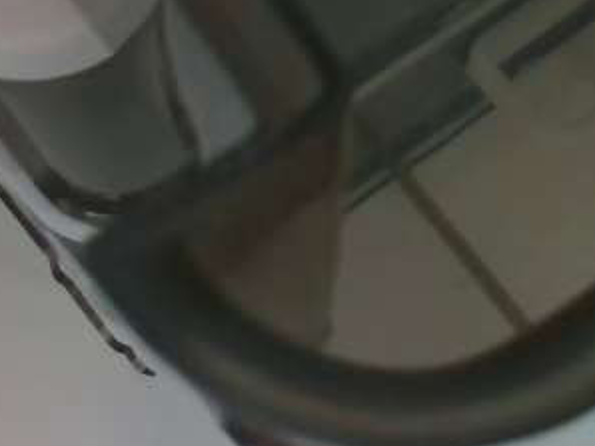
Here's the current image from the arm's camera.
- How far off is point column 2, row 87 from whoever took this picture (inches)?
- ~7 in.
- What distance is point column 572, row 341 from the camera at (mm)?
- ~61 mm.
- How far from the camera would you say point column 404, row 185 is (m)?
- ~0.34 m.
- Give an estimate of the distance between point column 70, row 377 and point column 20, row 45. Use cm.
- ~20 cm.
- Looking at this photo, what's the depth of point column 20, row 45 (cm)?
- ~15 cm.
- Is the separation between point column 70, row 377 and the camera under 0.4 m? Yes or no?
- Yes.
